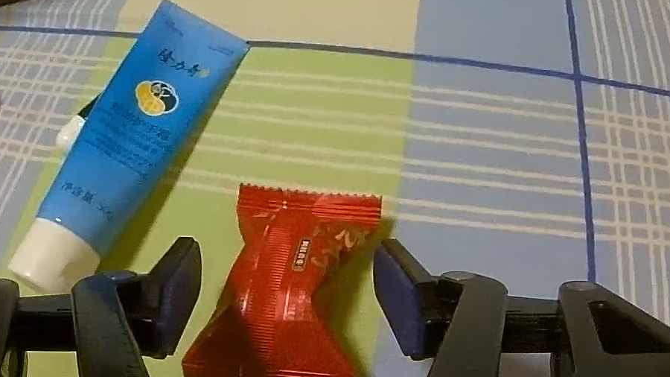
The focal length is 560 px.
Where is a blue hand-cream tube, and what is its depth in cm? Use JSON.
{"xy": [140, 139], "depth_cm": 20.9}
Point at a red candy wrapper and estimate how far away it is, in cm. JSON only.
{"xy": [289, 292], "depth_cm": 14.4}
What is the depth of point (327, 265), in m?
0.153
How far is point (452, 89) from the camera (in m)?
0.227
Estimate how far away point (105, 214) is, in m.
0.187
